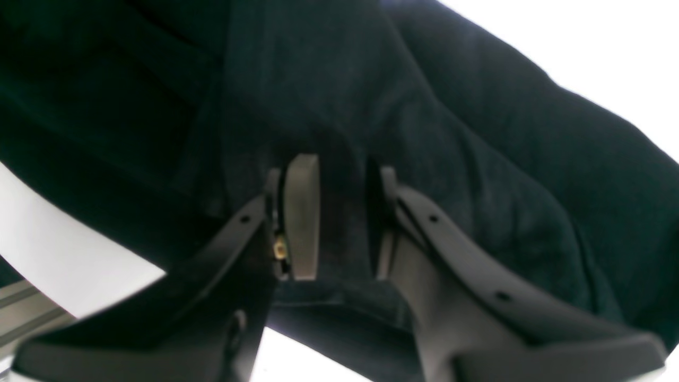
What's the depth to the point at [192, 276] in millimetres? 62 mm
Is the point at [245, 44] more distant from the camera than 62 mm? Yep
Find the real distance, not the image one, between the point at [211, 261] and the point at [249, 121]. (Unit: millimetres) 79 mm
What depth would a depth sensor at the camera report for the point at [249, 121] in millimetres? 129 mm
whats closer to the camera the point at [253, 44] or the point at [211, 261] The point at [211, 261]
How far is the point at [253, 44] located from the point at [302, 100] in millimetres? 32 mm
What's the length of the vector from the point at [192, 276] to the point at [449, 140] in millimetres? 114 mm
